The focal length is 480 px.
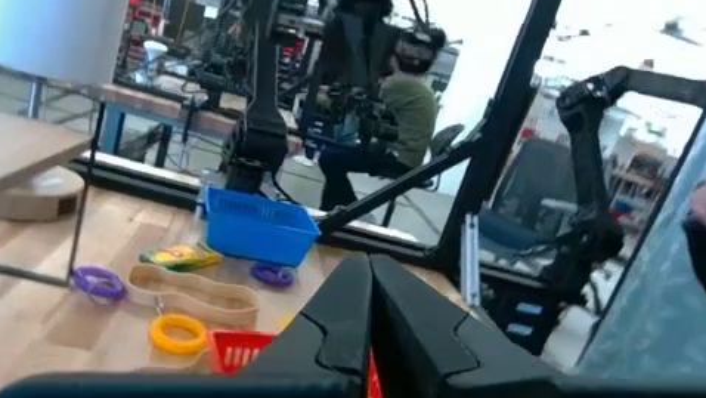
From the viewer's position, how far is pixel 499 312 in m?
0.89

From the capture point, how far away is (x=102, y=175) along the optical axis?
2.258 feet

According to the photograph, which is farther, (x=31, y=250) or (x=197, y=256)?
(x=197, y=256)

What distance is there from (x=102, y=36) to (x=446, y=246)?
594 millimetres

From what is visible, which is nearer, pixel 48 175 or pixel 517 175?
pixel 48 175

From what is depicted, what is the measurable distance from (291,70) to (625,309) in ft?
6.73

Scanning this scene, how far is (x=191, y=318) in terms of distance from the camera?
0.43 metres

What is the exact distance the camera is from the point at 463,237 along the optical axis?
0.79 m

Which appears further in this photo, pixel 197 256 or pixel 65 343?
pixel 197 256

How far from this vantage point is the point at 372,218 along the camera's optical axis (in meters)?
0.82

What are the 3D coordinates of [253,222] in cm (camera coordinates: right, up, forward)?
(-12.8, -3.0, 60.5)

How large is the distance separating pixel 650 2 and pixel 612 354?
2622mm

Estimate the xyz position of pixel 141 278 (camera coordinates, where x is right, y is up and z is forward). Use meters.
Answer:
(-0.221, -0.083, 0.484)

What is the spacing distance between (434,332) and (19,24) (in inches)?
21.92

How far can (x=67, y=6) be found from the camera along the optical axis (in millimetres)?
470

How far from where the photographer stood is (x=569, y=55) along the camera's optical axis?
12.070 ft

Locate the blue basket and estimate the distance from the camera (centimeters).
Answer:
(260, 225), 60.8 centimeters

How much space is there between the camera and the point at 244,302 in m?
0.49
